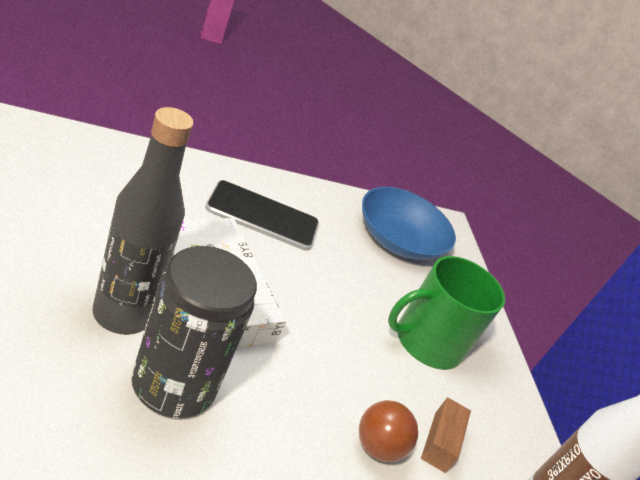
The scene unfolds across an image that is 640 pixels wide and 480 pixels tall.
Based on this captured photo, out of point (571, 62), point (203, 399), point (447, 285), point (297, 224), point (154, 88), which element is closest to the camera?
point (203, 399)

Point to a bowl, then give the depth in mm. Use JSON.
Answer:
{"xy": [407, 223], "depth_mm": 977}

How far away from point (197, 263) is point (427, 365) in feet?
1.11

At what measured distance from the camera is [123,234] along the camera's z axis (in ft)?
1.93

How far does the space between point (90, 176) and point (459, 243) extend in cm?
51.4

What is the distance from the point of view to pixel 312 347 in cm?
73.9

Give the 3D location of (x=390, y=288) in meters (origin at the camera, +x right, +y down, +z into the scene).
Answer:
(0.088, 0.061, 0.862)

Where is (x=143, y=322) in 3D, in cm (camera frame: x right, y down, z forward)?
(-17.0, 8.0, 66.4)

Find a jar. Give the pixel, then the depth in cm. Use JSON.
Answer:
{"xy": [193, 330], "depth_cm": 53.7}

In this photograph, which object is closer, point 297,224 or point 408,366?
point 408,366

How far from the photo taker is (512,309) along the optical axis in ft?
6.92

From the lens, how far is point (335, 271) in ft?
2.78

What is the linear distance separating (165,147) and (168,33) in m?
2.29

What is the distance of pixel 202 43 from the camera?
2.71 metres

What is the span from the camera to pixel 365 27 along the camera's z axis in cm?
343.9

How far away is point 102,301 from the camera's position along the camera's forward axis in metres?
0.65

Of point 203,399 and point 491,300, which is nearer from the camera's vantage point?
point 203,399

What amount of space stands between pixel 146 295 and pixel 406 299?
0.27m

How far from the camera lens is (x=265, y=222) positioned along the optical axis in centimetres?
85.8
